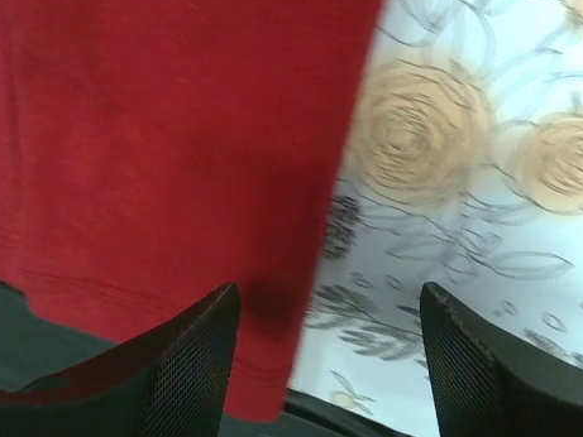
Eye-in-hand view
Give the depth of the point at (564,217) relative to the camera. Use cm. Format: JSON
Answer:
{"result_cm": 12.3}
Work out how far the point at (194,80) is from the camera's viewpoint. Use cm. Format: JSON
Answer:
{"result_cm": 13.9}
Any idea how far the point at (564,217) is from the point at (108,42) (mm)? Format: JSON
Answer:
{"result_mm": 133}
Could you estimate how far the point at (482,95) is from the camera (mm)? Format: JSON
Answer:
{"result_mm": 119}
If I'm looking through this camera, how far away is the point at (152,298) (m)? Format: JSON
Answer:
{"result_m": 0.177}
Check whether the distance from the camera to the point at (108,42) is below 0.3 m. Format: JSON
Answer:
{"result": true}
